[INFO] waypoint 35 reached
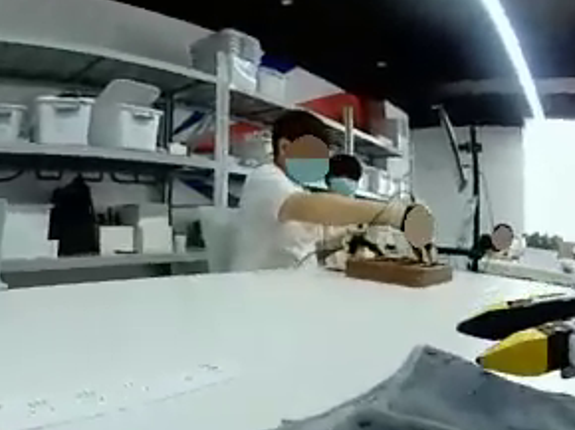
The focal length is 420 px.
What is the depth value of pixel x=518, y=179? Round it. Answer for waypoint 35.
Pixel x=518, y=179 sits about 5.5 meters away.
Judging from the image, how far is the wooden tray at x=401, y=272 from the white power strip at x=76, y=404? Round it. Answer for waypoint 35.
They're about 1.1 meters apart.
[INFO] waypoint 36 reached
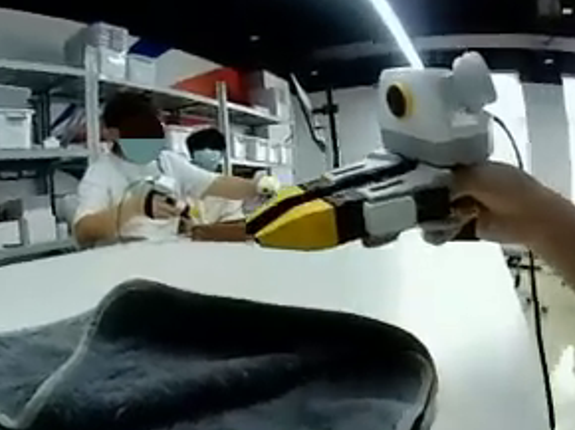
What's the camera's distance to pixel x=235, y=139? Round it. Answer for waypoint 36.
It's 4.9 meters away.
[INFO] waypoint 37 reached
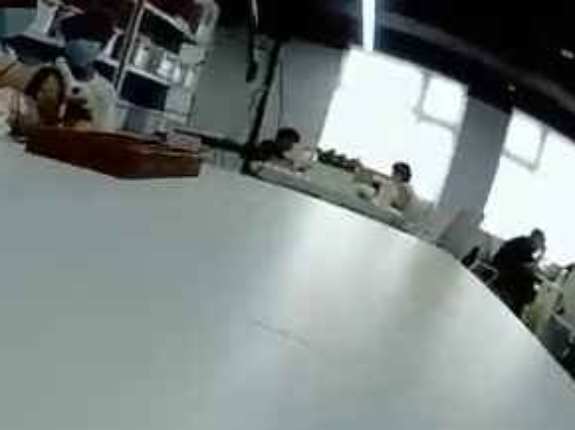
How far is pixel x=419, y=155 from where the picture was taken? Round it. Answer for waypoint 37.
Depth: 5.6 meters.
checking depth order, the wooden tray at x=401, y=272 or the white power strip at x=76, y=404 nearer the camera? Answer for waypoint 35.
The white power strip, by the look of it.
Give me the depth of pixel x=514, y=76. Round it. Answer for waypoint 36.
Pixel x=514, y=76 sits about 5.4 meters away.
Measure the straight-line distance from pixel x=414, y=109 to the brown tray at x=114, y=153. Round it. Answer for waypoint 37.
Approximately 5.5 meters.
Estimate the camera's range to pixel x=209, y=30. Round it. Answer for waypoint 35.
Estimated at 3.8 meters.
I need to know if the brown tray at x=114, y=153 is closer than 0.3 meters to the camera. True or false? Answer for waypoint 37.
false
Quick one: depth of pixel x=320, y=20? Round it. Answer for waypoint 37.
About 5.5 meters from the camera.
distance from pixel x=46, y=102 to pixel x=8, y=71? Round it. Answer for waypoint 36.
Roughly 0.9 meters in a straight line.
